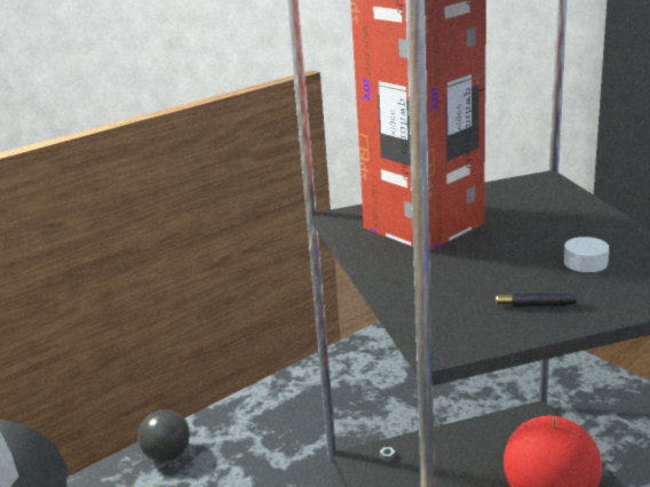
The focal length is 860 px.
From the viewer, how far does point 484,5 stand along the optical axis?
0.614 metres

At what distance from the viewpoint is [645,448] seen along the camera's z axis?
0.833m

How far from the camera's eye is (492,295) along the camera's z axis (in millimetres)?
585

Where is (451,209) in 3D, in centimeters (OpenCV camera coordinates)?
(9.7, -2.6, 65.6)

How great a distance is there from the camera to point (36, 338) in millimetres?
1076

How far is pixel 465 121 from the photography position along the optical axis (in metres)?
0.637

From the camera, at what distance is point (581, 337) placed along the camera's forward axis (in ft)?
1.739

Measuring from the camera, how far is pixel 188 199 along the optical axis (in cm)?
115.7

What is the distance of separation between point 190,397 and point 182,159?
14.24 inches

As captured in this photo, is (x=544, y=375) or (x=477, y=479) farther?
(x=544, y=375)

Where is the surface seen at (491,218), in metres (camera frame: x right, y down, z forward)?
(0.136, -0.020, 0.699)

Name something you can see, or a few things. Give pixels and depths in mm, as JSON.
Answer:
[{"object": "plug", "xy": [539, 298], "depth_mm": 562}, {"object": "cap", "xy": [586, 254], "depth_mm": 601}, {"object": "ball", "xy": [164, 436], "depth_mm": 842}]

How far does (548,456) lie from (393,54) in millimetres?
360

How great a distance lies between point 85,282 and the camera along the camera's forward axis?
109.6 cm

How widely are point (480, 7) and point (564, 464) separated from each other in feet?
1.243

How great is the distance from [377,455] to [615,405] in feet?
0.869
